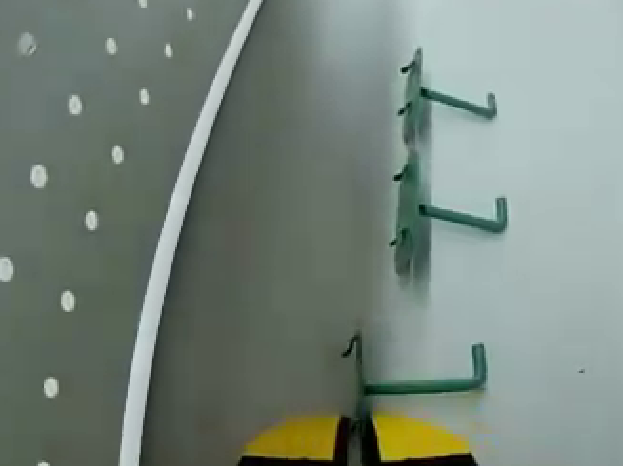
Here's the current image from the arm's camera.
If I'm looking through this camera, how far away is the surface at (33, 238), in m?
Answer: ~0.088 m.
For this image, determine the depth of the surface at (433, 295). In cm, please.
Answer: ~13.6 cm.
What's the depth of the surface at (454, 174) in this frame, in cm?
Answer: ~15.4 cm.
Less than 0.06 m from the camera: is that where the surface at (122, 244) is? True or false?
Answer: False.
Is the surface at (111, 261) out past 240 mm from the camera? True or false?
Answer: False.
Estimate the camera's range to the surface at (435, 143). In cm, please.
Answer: ~16.2 cm.
